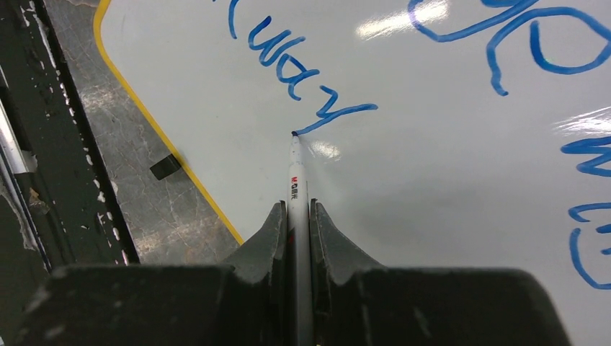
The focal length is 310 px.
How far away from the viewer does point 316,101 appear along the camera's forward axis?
0.172 metres

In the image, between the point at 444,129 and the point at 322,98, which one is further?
the point at 322,98

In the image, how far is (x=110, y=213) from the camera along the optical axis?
26.6 centimetres

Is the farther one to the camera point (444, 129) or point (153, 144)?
point (153, 144)

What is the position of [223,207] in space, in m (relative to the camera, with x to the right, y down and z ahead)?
(-0.063, 0.026, 0.245)

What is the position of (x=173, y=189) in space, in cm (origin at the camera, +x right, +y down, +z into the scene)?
(-11.4, 1.4, 27.1)

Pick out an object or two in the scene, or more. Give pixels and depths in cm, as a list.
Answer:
- white marker (295, 184): 15.2 cm

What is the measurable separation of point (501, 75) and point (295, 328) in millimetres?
129

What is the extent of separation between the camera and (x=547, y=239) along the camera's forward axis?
0.152 meters

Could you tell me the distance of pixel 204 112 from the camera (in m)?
0.211

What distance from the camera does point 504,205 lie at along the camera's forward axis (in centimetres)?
15.3

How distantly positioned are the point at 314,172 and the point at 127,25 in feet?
0.518

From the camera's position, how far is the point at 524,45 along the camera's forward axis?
12.4cm

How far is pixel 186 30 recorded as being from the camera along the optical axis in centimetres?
18.9

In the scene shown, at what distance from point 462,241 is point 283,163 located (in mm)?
114

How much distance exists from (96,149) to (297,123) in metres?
0.192

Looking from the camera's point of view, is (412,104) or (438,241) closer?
(412,104)

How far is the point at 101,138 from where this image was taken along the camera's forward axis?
26.0 centimetres
